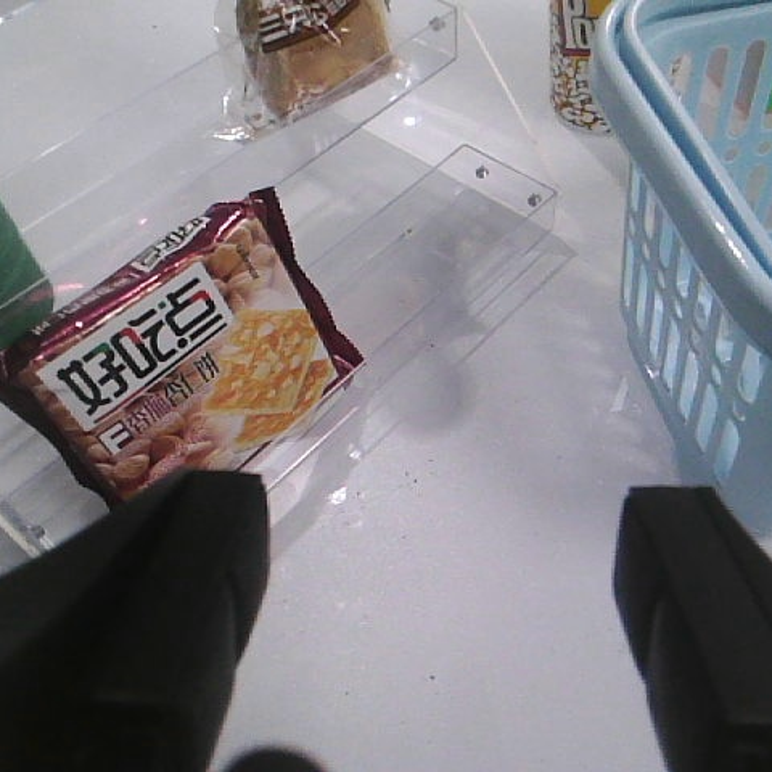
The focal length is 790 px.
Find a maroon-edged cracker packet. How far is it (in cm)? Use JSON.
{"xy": [201, 354], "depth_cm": 35.7}
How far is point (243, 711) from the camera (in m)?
0.348
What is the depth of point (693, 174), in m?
0.275
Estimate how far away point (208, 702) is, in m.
0.084
